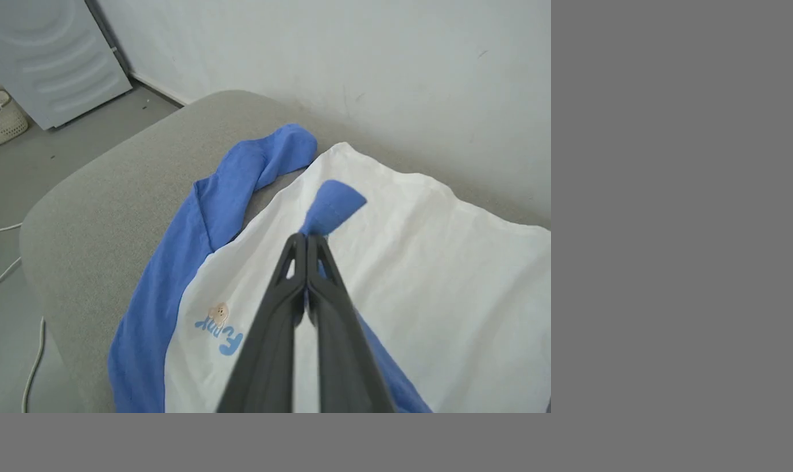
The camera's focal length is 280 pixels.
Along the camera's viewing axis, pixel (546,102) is 31.9 cm out.
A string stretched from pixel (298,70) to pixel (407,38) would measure 28.3 cm.
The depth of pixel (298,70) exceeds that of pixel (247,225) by 29.8 cm.
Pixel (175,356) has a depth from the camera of 27.5 cm.
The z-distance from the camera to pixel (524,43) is 30.2 cm.
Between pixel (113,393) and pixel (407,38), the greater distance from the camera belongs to pixel (407,38).
